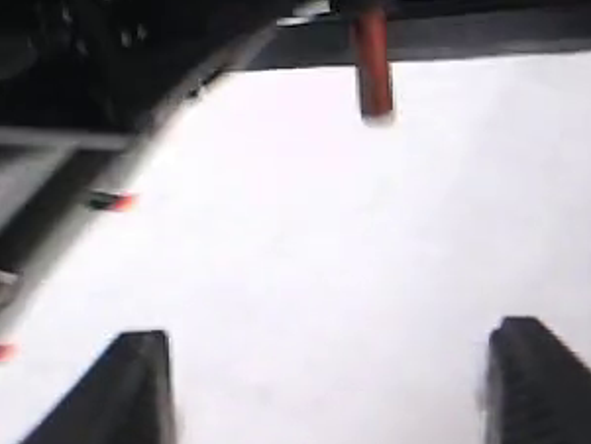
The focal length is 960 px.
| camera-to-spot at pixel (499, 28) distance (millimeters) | 718 |
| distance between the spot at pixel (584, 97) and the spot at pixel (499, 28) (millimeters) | 135 |
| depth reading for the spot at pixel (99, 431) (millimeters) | 94 |
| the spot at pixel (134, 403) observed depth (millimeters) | 102 |
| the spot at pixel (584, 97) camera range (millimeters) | 605 |
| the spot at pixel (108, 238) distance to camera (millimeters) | 856 |
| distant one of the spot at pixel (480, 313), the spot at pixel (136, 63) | spot at pixel (480, 313) |
